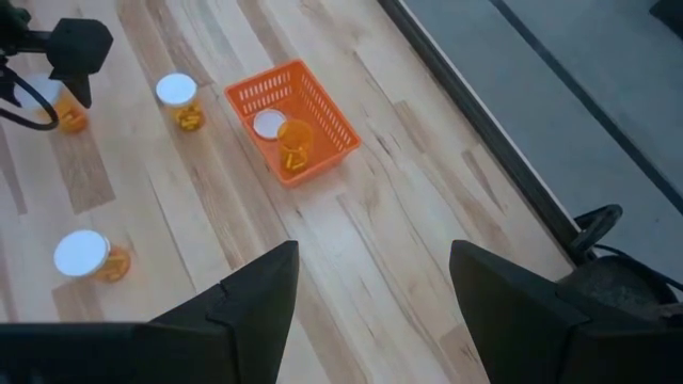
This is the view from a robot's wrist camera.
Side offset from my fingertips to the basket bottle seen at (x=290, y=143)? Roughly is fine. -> Left: 8 cm.
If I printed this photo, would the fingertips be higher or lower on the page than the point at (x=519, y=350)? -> Higher.
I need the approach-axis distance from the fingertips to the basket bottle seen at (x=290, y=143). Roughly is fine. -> Around 32 cm.
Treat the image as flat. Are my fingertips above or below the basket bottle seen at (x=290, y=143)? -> Below.
